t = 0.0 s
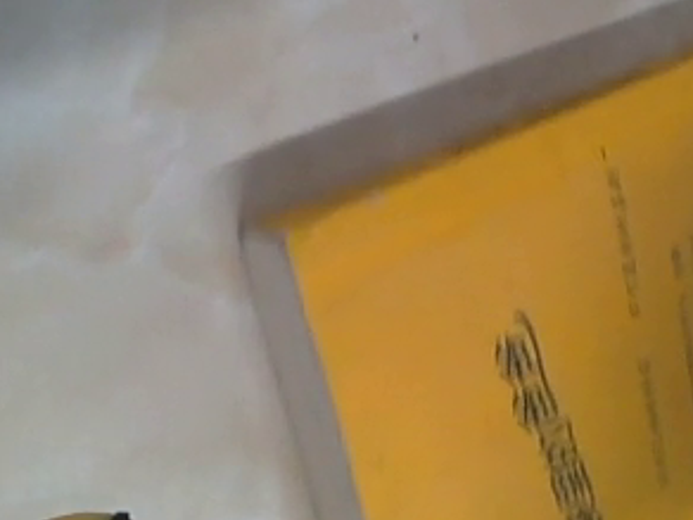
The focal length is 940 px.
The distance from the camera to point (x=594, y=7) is 0.194 metres.
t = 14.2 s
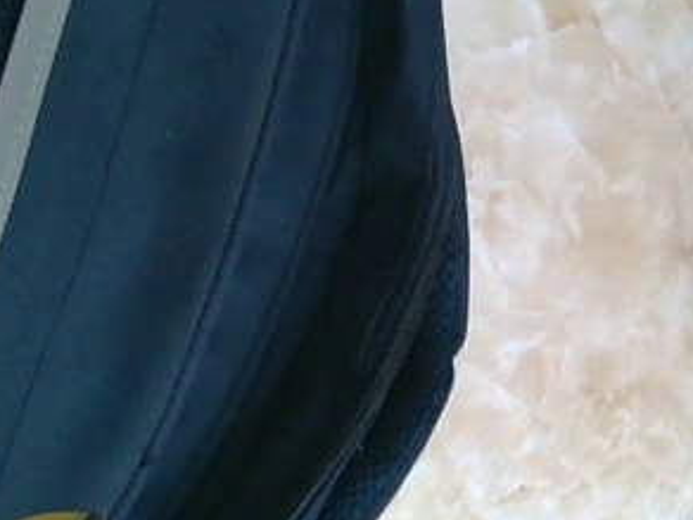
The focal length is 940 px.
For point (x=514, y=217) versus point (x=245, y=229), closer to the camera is point (x=245, y=229).
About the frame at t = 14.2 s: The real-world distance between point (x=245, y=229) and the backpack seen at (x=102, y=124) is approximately 0.046 metres.
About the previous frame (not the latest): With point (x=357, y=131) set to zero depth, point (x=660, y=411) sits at 0.034 metres.
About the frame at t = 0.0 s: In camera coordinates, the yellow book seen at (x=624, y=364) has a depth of 0.188 metres.
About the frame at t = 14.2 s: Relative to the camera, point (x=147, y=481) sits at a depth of 0.239 metres.
